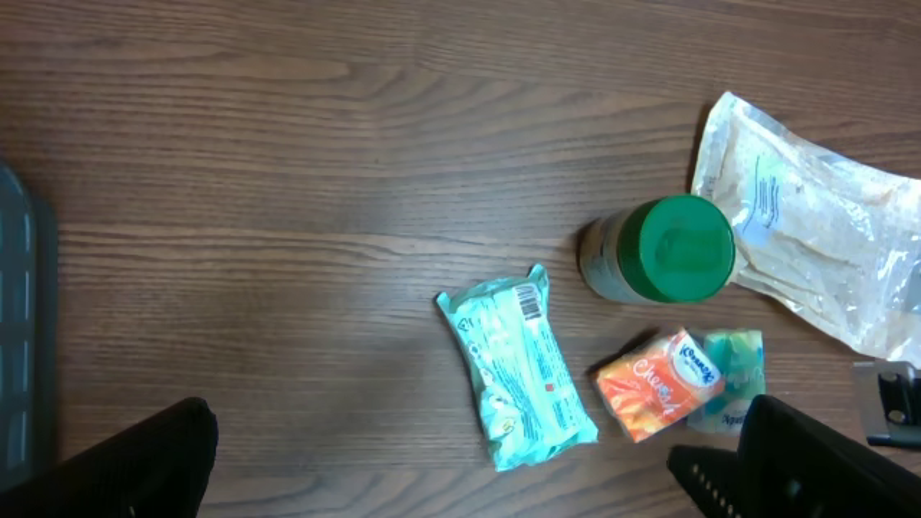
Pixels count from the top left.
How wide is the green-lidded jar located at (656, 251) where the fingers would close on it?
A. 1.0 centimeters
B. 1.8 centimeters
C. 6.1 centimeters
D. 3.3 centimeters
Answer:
C.
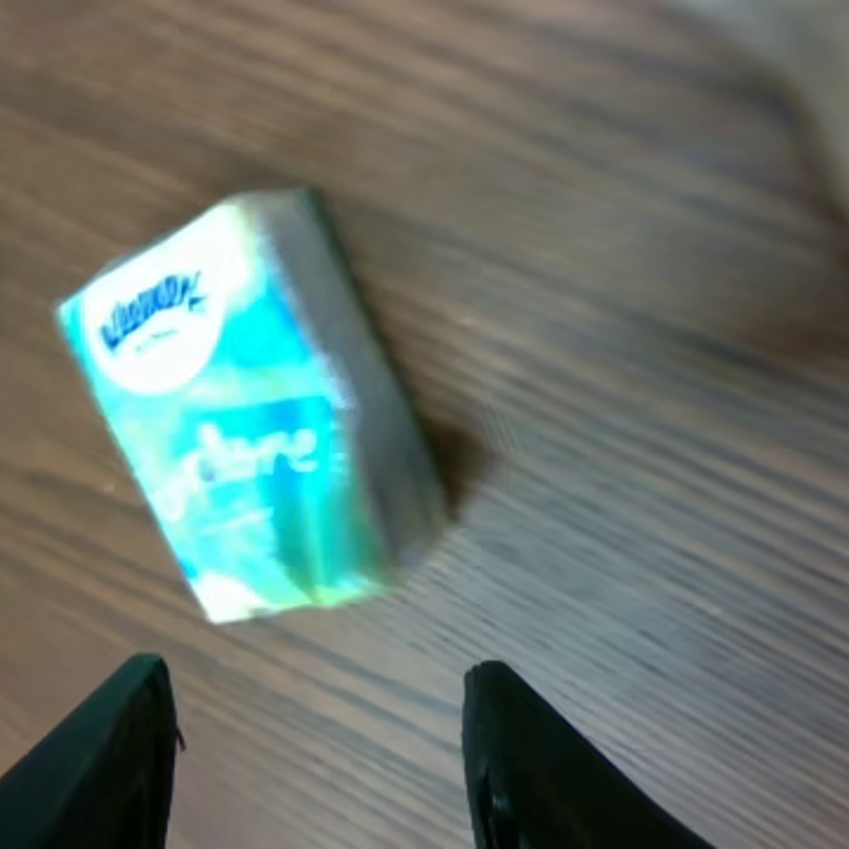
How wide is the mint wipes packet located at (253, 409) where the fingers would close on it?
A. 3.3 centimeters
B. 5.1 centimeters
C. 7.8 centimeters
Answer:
B.
